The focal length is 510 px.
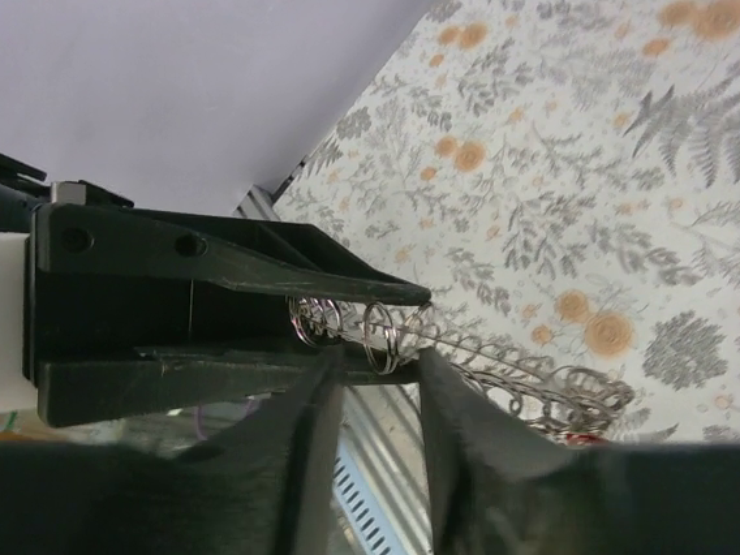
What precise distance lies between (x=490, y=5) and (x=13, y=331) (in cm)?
66.6

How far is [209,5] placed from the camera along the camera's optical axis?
0.66 metres

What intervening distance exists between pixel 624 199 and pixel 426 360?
40.9cm

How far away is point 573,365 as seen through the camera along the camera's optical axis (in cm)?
44.0

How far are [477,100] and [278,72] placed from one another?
1.021 ft

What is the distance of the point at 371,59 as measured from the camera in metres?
0.80

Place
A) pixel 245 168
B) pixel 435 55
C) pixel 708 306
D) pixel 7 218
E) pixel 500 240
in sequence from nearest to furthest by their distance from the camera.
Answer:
pixel 7 218, pixel 708 306, pixel 500 240, pixel 435 55, pixel 245 168

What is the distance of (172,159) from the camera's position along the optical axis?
0.76 m

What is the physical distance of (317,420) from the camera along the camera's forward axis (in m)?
0.09

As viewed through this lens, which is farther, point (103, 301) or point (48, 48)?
point (48, 48)

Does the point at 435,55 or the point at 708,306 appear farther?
the point at 435,55

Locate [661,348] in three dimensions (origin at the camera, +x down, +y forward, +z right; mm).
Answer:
(57, 402, 236)

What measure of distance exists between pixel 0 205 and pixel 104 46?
1.698 ft

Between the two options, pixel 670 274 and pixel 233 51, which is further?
pixel 233 51

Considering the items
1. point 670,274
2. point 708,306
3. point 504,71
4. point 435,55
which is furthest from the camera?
point 435,55

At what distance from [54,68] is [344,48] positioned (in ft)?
1.27

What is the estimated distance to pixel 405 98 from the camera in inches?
27.23

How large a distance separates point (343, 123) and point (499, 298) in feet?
1.28

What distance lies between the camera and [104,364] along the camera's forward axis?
6.35 inches

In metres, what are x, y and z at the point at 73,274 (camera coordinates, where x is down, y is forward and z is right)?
(-0.001, 0.165, -0.095)

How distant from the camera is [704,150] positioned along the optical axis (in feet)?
1.42

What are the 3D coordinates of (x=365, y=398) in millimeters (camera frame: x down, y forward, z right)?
(135, 567, -5)

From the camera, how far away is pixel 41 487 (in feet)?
0.11
